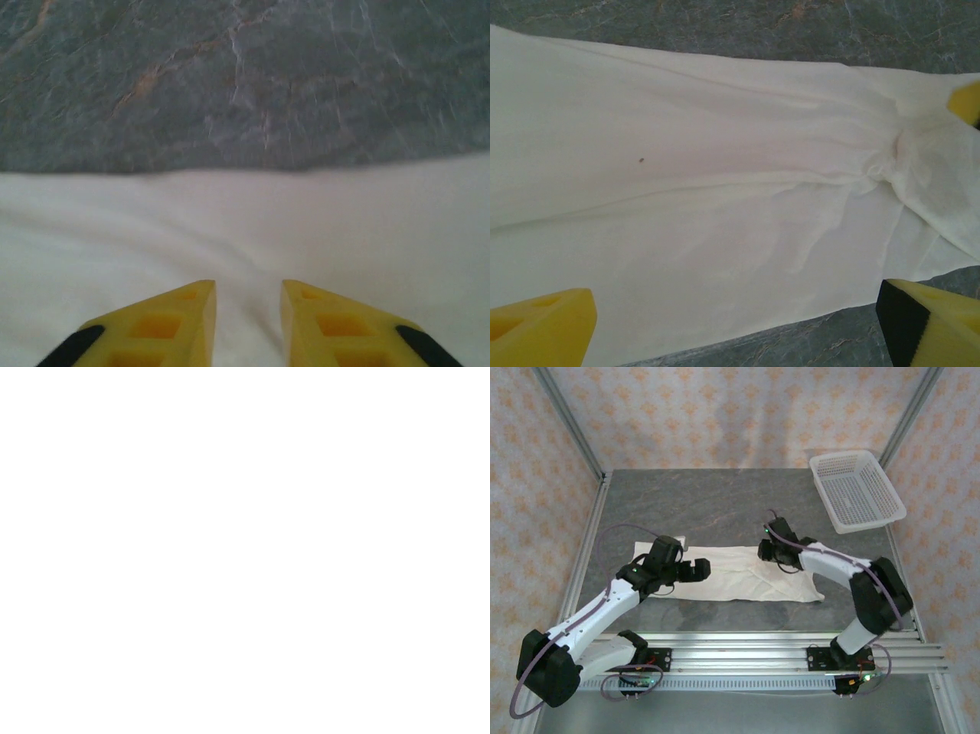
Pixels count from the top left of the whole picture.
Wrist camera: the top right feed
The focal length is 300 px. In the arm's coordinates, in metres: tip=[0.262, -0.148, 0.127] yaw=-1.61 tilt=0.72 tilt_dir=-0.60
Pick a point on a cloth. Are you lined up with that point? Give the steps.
Cloth: pixel (720, 192)
Going straight down, the gripper lands at: (665, 260)
Offset right in the image ≈ 0.038 m
Offset up in the image ≈ 0.046 m
Image right, in the arm's axes = (cos(yaw), sin(yaw)) = (cos(-1.61), sin(-1.61)) = (-0.039, -0.999)
Image up, in the arm's axes = (-sin(yaw), cos(yaw)) = (0.999, -0.039)
Move = offset right · image right + offset up · image up = 0.038 · (-0.039, -0.999) + 0.046 · (0.999, -0.039) = (0.044, -0.040) m
New position = tip + move = (0.262, -0.148) + (0.044, -0.040) = (0.306, -0.188) m
Length of the move = √(0.044² + (-0.040)²) = 0.059 m
Lined up (within 0.02 m)? 0.059 ≥ 0.02, so no
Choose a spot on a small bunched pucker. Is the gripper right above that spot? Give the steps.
Small bunched pucker: pixel (884, 163)
Going straight down, the gripper lands at: (665, 260)
Offset right in the image ≈ 0.194 m
Offset up in the image ≈ 0.075 m
Image right, in the arm's axes = (cos(yaw), sin(yaw)) = (cos(-1.61), sin(-1.61)) = (-0.039, -0.999)
Image up, in the arm's axes = (-sin(yaw), cos(yaw)) = (0.999, -0.039)
Move = offset right · image right + offset up · image up = 0.194 · (-0.039, -0.999) + 0.075 · (0.999, -0.039) = (0.067, -0.197) m
New position = tip + move = (0.262, -0.148) + (0.067, -0.197) = (0.329, -0.345) m
Length of the move = √(0.067² + (-0.197)²) = 0.208 m
Lined up (within 0.02 m)? 0.208 ≥ 0.02, so no
